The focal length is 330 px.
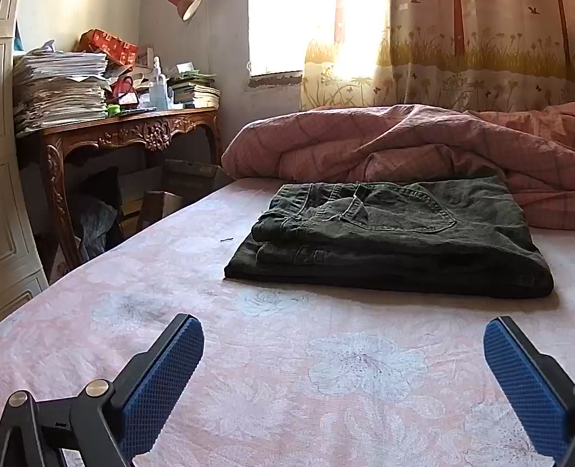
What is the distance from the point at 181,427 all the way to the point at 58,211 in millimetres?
802

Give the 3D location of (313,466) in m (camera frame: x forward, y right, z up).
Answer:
(0.139, 0.008, -0.118)

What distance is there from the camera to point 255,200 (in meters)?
0.64

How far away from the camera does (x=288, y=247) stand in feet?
1.13

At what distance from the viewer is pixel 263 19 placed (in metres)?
1.25

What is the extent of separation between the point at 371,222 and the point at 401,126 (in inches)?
10.27

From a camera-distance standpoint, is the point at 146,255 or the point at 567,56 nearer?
the point at 146,255

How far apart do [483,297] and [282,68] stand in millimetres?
1301

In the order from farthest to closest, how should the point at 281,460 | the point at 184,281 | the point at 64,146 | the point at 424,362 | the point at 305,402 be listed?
the point at 64,146 → the point at 184,281 → the point at 424,362 → the point at 305,402 → the point at 281,460

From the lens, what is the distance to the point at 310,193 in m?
0.47

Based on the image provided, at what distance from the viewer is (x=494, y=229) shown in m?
0.34

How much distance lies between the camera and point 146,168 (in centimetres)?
128.9

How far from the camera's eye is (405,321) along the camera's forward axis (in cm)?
25.5

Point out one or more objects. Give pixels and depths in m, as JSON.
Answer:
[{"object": "plaid duvet", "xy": [532, 162], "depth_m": 0.415}, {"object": "pink floral bedsheet", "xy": [343, 401], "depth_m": 0.183}]

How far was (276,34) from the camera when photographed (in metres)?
1.26

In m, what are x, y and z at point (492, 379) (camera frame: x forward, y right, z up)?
(0.174, 0.130, -0.099)

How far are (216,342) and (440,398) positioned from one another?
168 millimetres

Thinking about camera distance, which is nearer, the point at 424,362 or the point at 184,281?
the point at 424,362
